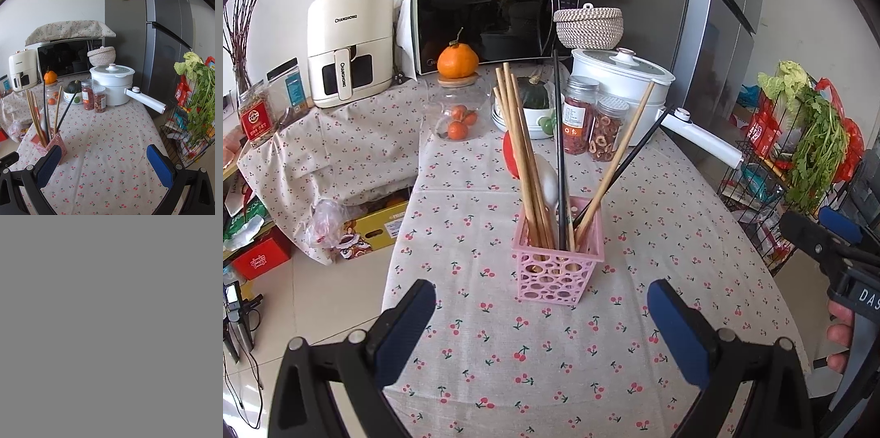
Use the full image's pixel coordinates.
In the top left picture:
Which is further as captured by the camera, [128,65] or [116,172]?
[128,65]

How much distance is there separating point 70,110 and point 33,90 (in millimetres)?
379

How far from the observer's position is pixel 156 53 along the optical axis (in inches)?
20.30

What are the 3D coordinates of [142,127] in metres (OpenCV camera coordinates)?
(0.151, 0.084, 0.411)

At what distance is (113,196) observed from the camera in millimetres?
189

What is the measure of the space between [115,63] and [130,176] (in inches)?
33.83

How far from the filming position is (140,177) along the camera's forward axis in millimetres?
231

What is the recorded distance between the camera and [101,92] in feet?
1.417

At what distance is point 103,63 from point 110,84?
0.174 meters

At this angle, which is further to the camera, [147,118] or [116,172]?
[147,118]

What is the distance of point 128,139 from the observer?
36.3 centimetres

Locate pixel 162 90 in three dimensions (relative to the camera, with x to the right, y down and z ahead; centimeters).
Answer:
(45.3, -15.1, 74.3)

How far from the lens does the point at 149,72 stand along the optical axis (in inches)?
23.29

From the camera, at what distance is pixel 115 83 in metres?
0.452

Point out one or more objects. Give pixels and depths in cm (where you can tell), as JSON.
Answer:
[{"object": "green squash", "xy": [74, 91]}, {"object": "holder", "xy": [49, 144], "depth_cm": 21.7}, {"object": "white electric pot", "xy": [112, 86], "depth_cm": 45.9}]

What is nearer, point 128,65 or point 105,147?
point 105,147

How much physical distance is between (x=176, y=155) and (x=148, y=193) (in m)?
0.322

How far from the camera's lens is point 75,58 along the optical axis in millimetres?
614
